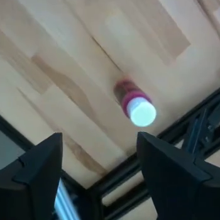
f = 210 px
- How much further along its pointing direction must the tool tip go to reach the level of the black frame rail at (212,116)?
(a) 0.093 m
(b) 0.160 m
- b
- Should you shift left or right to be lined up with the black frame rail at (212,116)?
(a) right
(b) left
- a
